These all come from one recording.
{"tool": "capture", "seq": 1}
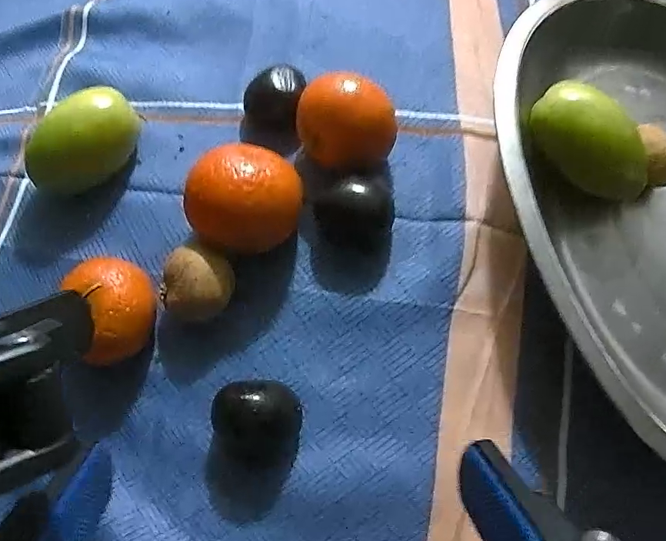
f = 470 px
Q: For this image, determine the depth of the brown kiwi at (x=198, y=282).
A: 14.3 centimetres
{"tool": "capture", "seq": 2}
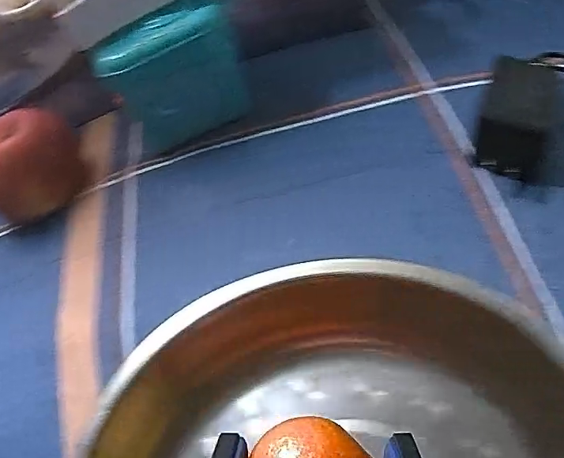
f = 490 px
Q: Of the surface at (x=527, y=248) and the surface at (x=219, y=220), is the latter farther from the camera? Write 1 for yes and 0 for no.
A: 1
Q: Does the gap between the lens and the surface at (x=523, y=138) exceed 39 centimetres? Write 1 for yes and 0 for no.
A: 0
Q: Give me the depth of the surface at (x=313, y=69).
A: 33.6 centimetres
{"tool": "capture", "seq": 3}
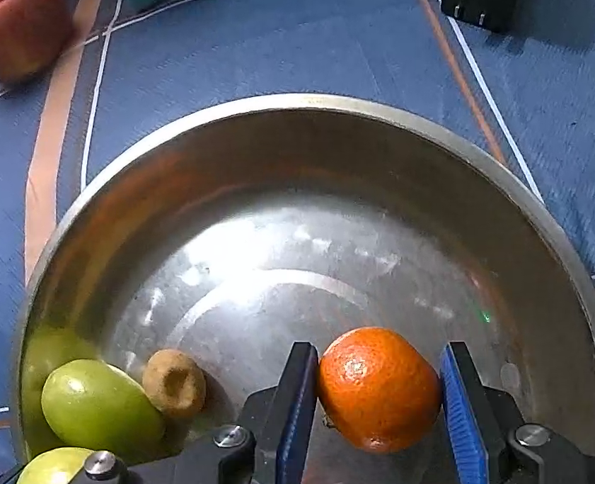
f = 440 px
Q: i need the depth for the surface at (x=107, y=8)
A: 26.5 centimetres
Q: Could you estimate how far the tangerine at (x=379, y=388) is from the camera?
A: 10.1 centimetres
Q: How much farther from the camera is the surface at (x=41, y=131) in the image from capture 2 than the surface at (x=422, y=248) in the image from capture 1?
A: 12.3 centimetres
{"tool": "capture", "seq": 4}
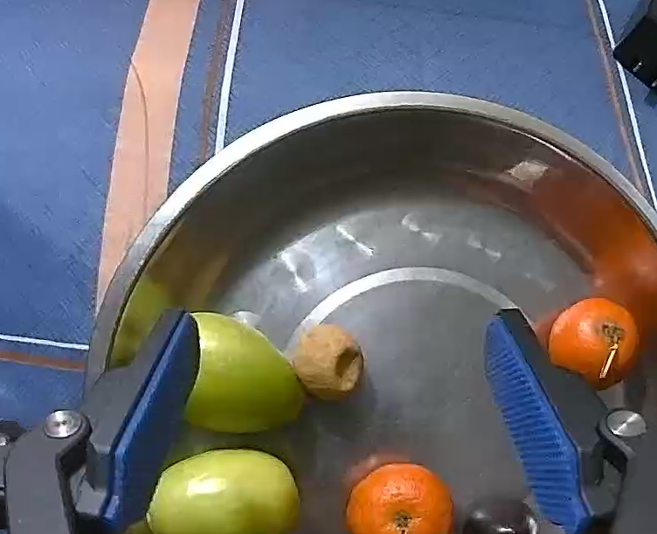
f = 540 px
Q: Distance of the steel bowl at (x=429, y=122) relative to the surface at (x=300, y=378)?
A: 10.7 centimetres
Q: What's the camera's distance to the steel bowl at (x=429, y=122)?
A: 19.8 centimetres
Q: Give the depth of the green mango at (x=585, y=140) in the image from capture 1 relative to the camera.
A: 14.9 centimetres
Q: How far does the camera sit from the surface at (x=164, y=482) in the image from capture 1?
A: 14.1 centimetres
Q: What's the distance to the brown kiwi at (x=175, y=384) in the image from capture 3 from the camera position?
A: 15.0 centimetres
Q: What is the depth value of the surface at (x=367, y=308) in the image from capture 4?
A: 20.8 centimetres
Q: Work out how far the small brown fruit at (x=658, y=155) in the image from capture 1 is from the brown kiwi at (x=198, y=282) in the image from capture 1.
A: 18.4 centimetres
